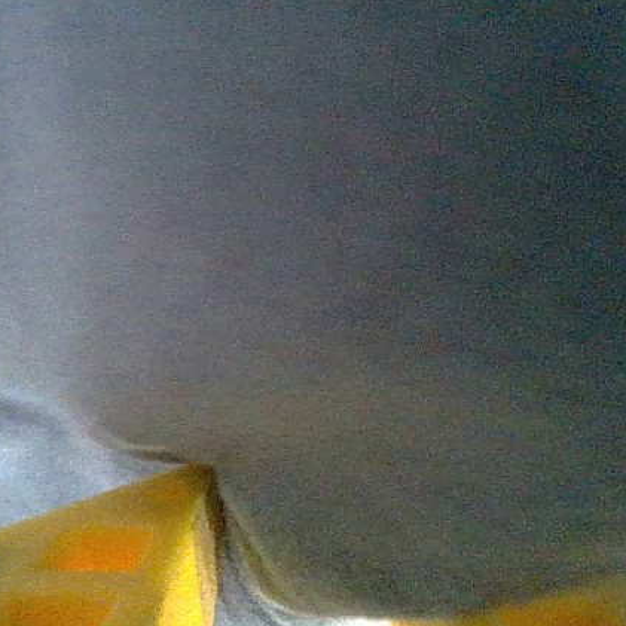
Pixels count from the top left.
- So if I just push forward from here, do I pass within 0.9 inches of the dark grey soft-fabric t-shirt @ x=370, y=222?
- no
